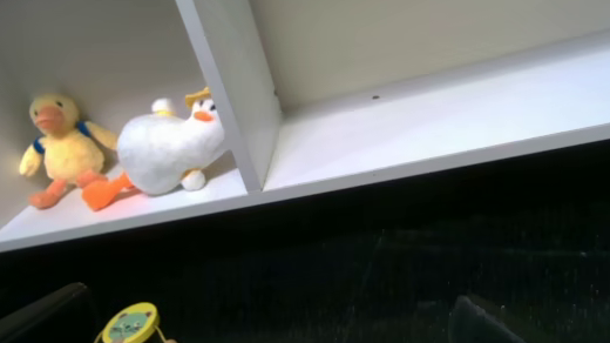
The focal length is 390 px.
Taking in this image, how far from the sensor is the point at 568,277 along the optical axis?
28.0cm

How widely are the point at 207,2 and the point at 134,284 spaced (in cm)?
29.1

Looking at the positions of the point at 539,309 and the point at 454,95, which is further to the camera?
the point at 454,95

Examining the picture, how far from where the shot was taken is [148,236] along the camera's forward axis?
0.476 m

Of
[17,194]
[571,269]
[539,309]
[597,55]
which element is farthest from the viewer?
[17,194]

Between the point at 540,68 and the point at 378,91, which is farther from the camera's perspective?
the point at 378,91

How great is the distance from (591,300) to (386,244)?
0.148 metres

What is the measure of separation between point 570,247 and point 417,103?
18.1 cm

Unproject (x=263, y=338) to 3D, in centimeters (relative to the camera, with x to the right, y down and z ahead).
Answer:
(-3.3, 13.0, 29.4)

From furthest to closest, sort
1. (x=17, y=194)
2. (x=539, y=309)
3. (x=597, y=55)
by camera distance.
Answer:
(x=17, y=194) → (x=597, y=55) → (x=539, y=309)

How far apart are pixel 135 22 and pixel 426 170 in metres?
0.347

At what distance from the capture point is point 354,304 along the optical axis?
0.304 m

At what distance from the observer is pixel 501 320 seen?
0.087 m

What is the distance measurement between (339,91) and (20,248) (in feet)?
1.296

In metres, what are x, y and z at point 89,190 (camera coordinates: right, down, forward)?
(-0.216, 0.019, 0.370)

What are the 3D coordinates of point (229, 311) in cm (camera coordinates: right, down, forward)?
(-6.6, 12.2, 32.8)

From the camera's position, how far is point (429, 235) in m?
0.352

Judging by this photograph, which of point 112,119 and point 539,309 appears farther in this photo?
point 112,119

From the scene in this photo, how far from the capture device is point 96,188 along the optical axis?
371mm

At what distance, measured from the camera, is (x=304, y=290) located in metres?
0.329

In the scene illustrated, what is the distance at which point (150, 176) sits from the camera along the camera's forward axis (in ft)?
1.136

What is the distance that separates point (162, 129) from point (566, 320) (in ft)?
1.090

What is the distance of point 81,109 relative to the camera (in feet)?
1.518
